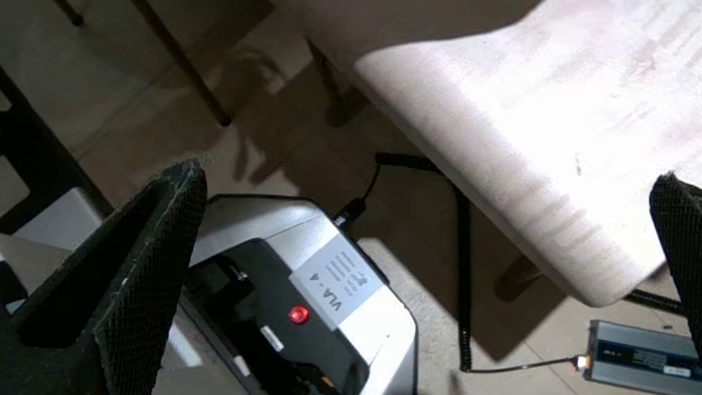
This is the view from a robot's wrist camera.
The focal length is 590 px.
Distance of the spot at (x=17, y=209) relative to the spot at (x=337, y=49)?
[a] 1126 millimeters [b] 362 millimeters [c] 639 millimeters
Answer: [b]
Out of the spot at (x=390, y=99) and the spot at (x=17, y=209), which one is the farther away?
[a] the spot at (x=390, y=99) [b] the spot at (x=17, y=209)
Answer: [b]
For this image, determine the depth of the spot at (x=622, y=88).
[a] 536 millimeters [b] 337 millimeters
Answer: [b]
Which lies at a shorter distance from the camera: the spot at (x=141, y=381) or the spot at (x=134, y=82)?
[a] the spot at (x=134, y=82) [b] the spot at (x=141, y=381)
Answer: [b]
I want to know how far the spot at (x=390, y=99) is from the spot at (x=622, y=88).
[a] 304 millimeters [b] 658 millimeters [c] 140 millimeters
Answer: [c]
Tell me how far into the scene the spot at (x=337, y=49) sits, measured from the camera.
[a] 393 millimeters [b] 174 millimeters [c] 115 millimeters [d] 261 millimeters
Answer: [a]
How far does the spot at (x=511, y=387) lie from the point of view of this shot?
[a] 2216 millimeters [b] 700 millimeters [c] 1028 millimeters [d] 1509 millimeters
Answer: [c]
